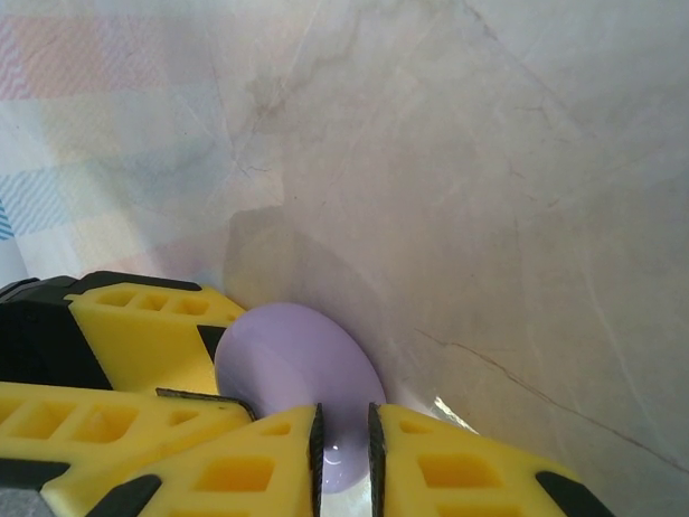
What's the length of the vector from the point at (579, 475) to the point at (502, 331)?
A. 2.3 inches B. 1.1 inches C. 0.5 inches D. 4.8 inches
B
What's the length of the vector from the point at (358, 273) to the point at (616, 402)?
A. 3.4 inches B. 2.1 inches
B
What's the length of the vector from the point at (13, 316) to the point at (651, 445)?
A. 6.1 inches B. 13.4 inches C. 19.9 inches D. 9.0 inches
A
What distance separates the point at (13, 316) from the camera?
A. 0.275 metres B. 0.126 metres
B
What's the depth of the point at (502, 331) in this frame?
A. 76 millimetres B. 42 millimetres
A
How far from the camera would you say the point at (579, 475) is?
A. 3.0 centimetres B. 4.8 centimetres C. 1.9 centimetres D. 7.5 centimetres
D
